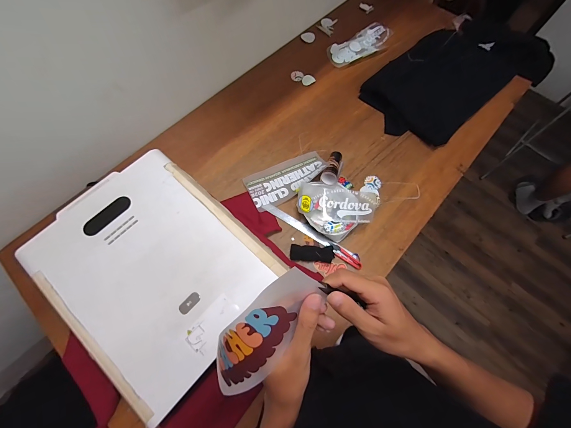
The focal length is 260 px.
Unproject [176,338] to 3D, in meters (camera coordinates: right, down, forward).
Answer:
(-0.226, 0.258, 0.527)

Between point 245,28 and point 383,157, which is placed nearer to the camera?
point 383,157

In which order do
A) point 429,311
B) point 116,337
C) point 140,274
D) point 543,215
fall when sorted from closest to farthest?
point 116,337 → point 140,274 → point 429,311 → point 543,215

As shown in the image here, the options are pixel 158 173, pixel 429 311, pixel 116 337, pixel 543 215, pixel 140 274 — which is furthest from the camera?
pixel 543 215

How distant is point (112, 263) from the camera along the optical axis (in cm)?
58.9

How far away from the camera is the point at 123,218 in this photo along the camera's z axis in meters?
0.62

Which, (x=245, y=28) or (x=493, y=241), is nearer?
(x=245, y=28)

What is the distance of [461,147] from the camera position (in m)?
0.92

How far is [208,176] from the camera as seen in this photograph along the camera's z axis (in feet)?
2.82

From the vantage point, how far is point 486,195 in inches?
68.51

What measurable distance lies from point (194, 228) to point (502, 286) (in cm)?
181.4

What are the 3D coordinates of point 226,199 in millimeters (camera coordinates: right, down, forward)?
(-191, -48, 824)

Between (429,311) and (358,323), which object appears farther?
(429,311)

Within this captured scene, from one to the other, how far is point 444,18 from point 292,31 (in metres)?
0.70

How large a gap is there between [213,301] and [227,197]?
0.37m

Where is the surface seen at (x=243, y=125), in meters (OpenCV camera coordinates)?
(-0.159, -0.336, 0.970)

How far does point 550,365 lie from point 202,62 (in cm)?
227.2

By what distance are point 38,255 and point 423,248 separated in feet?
5.81

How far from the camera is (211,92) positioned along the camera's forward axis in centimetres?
107.6

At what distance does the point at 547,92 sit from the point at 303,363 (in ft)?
9.29

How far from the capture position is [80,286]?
0.56m

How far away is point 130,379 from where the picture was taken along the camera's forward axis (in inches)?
19.75

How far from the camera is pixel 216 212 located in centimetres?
63.4
